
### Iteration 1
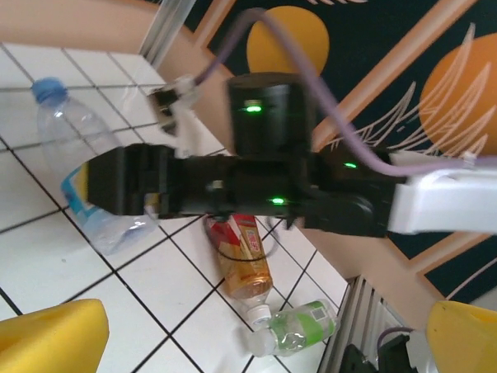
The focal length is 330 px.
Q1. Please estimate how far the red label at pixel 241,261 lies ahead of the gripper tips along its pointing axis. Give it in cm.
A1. Roughly 29.9 cm ahead of the tips.


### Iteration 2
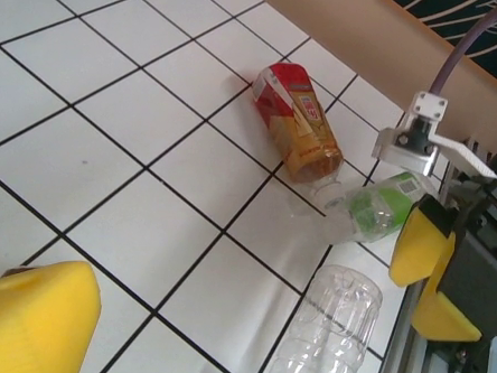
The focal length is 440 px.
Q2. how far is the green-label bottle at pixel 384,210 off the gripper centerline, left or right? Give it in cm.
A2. From here, 7.8 cm to the right.


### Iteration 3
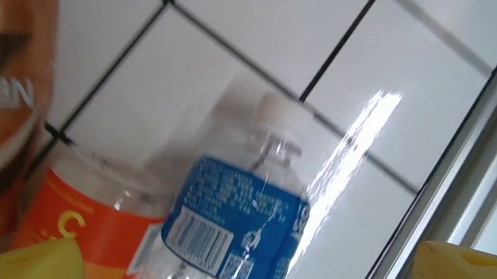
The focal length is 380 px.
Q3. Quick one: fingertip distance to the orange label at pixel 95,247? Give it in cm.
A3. The fingertips are 8.5 cm from the orange label at pixel 95,247.

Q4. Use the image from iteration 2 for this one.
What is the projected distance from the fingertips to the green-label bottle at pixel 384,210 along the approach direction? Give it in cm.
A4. Roughly 31.9 cm.

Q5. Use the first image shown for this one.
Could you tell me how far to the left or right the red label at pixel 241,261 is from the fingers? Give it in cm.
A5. Probably 3.1 cm to the left.

